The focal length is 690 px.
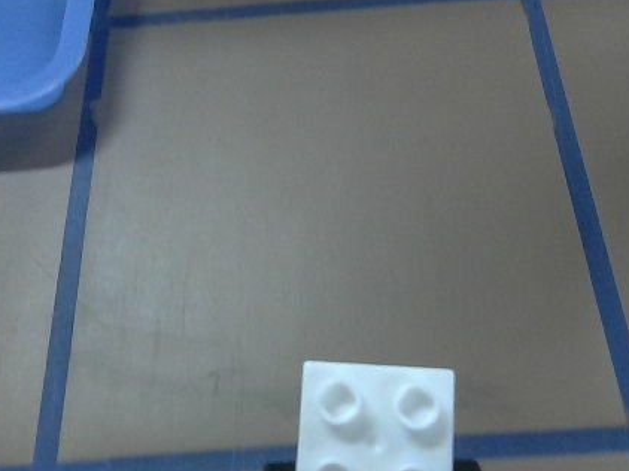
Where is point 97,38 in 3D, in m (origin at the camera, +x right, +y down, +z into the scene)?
(-0.121, -0.110, 0.391)

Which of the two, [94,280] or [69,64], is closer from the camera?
[94,280]

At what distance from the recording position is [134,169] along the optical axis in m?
0.346

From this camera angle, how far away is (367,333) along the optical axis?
11.61 inches

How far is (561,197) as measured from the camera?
0.320 m

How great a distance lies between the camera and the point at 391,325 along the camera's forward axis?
29.6 centimetres

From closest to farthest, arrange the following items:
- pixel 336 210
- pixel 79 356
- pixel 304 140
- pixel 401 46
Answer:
1. pixel 79 356
2. pixel 336 210
3. pixel 304 140
4. pixel 401 46

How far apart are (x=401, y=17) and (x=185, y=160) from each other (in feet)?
0.470

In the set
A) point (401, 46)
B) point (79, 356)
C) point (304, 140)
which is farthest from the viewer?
point (401, 46)

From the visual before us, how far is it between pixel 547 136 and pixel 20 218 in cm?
25.8

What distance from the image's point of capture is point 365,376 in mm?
153

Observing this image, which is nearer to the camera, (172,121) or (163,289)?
(163,289)

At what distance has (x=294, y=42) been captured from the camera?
37.9 centimetres

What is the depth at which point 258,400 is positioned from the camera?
284 millimetres

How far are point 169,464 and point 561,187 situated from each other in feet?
0.697

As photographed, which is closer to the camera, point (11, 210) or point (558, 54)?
point (11, 210)

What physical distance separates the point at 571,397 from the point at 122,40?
0.964 feet

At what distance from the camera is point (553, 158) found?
0.330 m

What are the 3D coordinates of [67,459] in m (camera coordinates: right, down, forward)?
(-0.100, 0.091, 0.278)

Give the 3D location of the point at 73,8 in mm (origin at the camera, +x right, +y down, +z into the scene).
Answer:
(-122, -115, 357)

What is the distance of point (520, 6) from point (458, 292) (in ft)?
0.577

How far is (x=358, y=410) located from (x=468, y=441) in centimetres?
13.8

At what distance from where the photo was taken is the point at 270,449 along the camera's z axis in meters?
0.274
